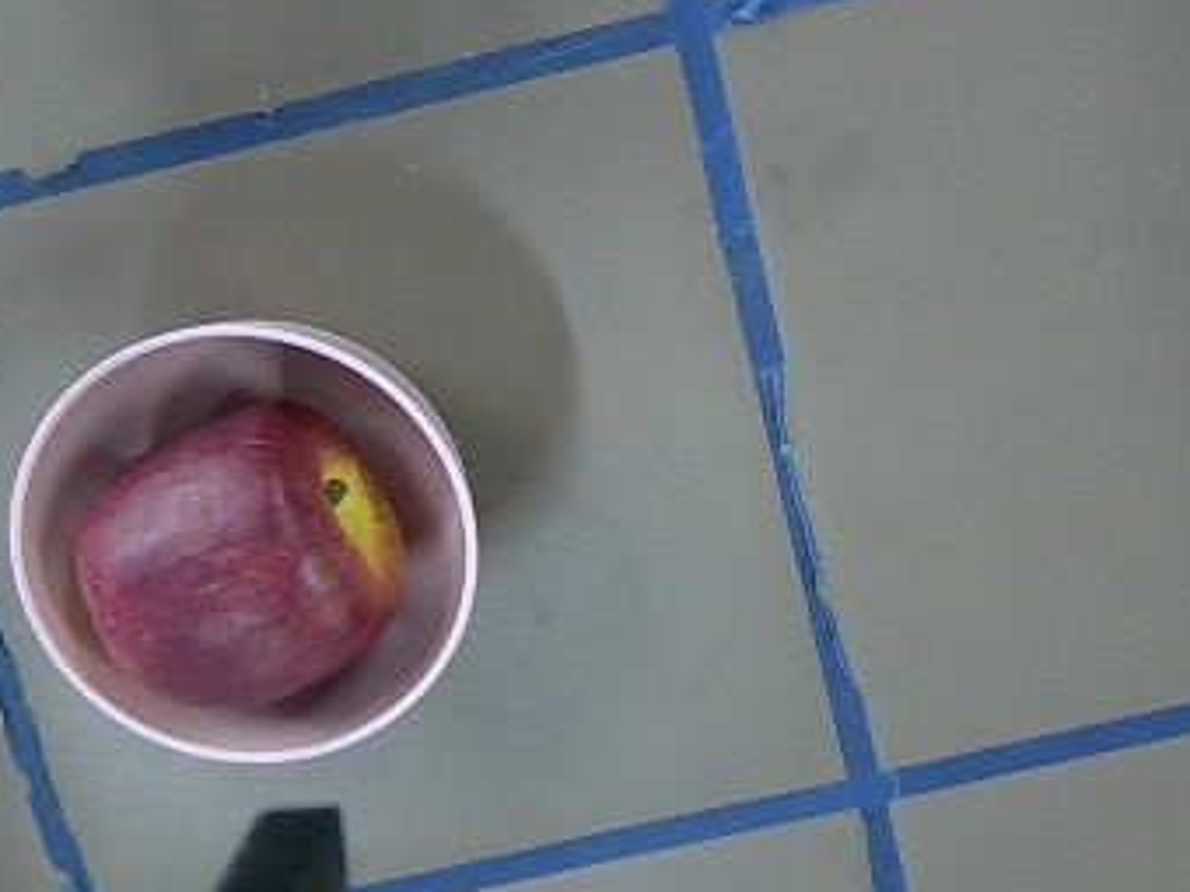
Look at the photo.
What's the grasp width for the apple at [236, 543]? 3.2 inches, roughly.
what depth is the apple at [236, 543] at I'd say 16.4 inches.
